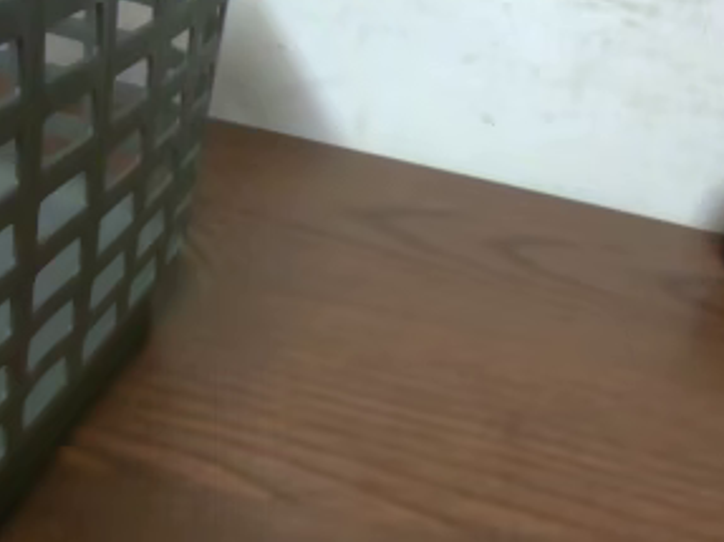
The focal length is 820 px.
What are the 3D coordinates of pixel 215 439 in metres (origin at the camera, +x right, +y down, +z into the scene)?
(-0.059, 0.069, 0.341)

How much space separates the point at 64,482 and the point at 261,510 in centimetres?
7.2

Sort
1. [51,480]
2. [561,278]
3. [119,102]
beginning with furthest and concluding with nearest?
1. [561,278]
2. [51,480]
3. [119,102]

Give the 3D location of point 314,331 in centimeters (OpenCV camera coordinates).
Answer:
(-2.3, 3.1, 41.8)

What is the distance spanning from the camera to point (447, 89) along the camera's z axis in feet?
1.933

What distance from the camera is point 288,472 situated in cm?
33.1

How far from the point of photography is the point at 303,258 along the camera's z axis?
474mm

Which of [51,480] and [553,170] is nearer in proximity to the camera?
[51,480]

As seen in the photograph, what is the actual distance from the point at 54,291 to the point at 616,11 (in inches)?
16.86

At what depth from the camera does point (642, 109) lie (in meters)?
0.572

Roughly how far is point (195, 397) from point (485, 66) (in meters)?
0.331

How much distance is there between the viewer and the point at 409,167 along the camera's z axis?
0.607m

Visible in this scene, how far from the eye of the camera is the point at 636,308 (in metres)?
0.486

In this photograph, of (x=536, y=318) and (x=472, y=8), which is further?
(x=472, y=8)

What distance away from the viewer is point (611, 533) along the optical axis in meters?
0.326

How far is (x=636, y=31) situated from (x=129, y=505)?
17.30 inches

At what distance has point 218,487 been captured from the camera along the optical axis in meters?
0.319

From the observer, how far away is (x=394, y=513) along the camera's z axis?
31.9cm

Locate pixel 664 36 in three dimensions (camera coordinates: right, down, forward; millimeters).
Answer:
(205, -159, 545)

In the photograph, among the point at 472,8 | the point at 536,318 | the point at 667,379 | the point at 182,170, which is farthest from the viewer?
the point at 472,8

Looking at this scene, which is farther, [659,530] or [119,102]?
[659,530]

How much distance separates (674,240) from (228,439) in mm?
382

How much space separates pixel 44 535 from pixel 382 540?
11.8cm
